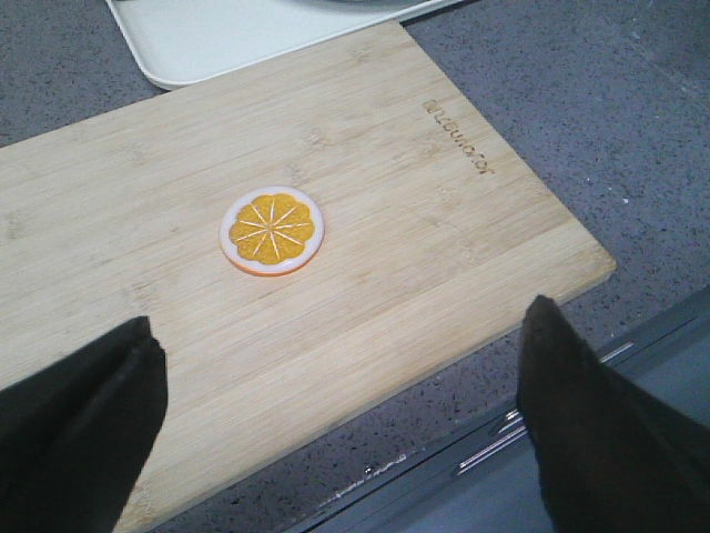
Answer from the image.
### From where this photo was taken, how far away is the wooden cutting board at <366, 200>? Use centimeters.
32.4 centimeters.

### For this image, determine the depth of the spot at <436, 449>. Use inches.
10.3 inches.

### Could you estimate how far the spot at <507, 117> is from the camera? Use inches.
14.6 inches.

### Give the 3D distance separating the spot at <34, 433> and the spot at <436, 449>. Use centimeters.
22.3 centimeters.

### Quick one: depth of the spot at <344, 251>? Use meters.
0.304 meters.

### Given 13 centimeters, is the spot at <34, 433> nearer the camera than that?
Yes.

